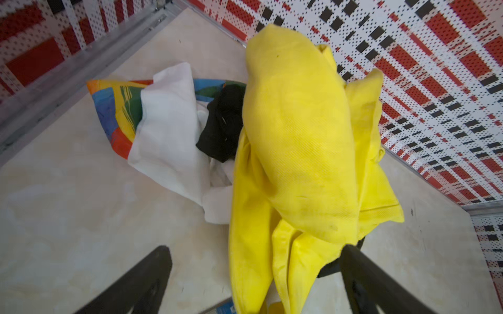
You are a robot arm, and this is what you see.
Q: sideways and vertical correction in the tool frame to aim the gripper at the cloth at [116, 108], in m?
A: The alignment correction needed for the cloth at [116, 108] in the gripper's own frame is 0.160 m left and 0.040 m up.
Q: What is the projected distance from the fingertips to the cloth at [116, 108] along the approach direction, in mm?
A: Only counting the approach direction, the cloth at [116, 108] is forward of the fingertip plane by 152 mm.
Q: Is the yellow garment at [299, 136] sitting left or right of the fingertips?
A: The yellow garment at [299, 136] lies to the gripper's right.
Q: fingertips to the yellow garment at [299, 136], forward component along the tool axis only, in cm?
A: The fingertips would draw even with the yellow garment at [299, 136] after a forward move of 9.4 cm.
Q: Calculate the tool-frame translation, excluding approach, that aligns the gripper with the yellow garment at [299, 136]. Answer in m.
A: The sideways and vertical offset from the gripper's axis to the yellow garment at [299, 136] is 0.046 m right and 0.028 m up.
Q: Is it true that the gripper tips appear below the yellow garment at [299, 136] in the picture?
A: Yes.
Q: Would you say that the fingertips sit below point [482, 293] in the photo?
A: No.
